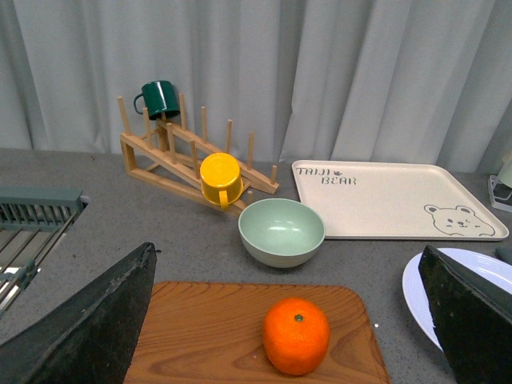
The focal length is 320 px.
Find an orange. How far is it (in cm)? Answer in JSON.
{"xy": [296, 335], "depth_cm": 32.0}
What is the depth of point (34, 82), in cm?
69.2
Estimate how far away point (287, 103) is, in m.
0.722
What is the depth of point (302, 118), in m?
0.719
